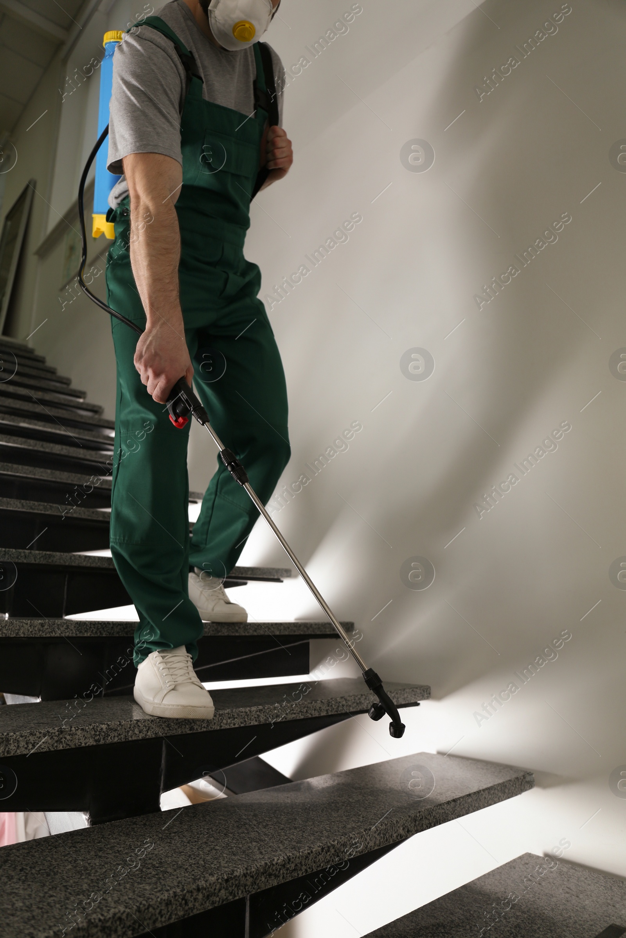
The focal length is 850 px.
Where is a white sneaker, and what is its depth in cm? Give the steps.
Location: (172, 687)
Edge pixels: (141, 663), (211, 718)
Size in pixels = sqrt((211 - 141)^2 + (718 - 663)^2) = 89 px
Physical size ≈ 17.1 cm
Depth = focal length * physical size / size in pixels = 850 * 17.1 / 89 = 163.3 cm
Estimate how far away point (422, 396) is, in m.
2.440
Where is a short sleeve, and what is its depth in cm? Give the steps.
Location: (144, 97)
Edge pixels: (120, 172), (152, 30)
Size in pixels = sqrt((152 - 120)^2 + (172 - 30)^2) = 146 px
Physical size ≈ 31.0 cm
Depth = focal length * physical size / size in pixels = 850 * 31.0 / 146 = 180.5 cm
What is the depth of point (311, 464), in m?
2.784
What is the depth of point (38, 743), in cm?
143.8
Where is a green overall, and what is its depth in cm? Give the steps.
Location: (219, 378)
Edge pixels: (172, 645), (256, 45)
Size in pixels = sqrt((256 - 172)^2 + (645 - 45)^2) = 606 px
Physical size ≈ 140.6 cm
Depth = focal length * physical size / size in pixels = 850 * 140.6 / 606 = 197.2 cm
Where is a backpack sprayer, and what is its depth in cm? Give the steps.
Location: (185, 392)
Edge pixels: (106, 38), (393, 735)
Size in pixels = sqrt((393 - 106)^2 + (735 - 38)^2) = 754 px
Physical size ≈ 154.0 cm
Depth = focal length * physical size / size in pixels = 850 * 154.0 / 754 = 173.6 cm
